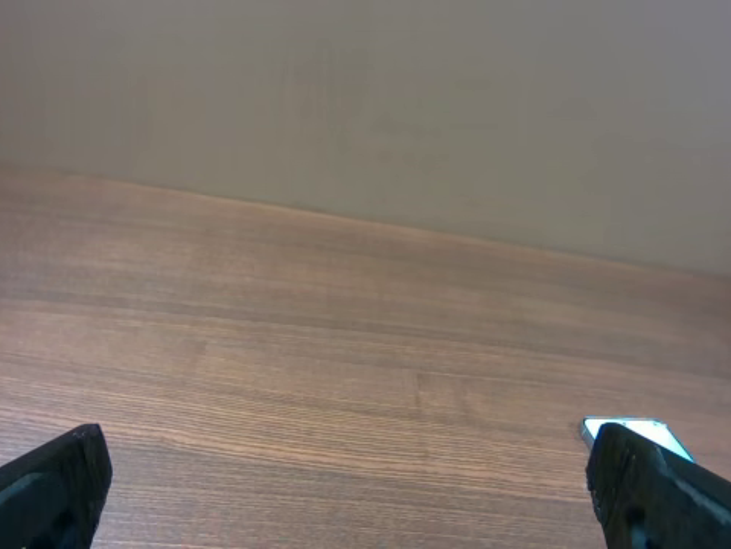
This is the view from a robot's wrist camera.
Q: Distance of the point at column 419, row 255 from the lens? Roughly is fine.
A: 22 in.
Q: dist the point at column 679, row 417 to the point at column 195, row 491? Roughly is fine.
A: 15 in.
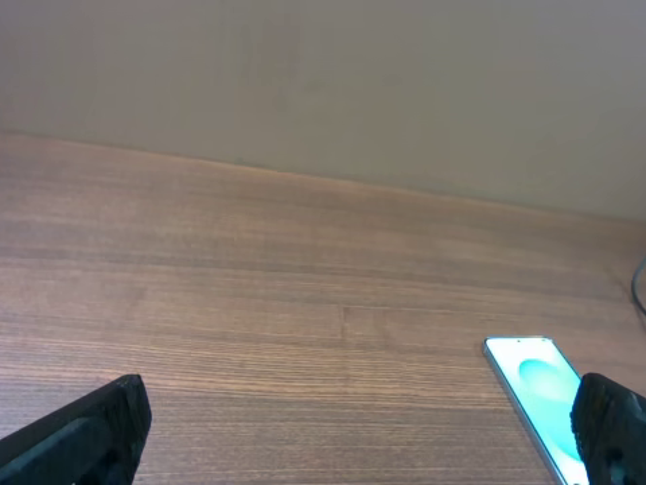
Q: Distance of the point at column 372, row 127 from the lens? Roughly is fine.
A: 23 in.
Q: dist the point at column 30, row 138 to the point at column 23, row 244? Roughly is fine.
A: 10 in.
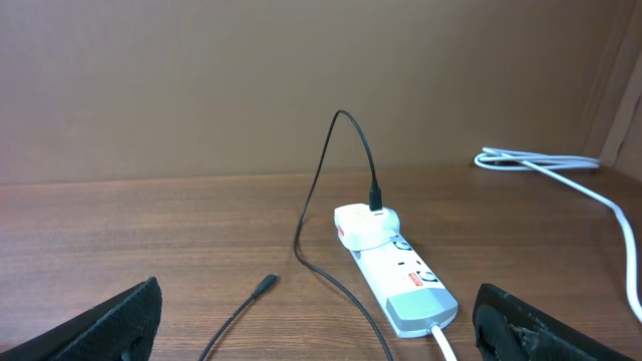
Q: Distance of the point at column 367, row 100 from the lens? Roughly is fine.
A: 23 in.
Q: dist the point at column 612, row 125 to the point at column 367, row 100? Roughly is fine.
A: 18 in.
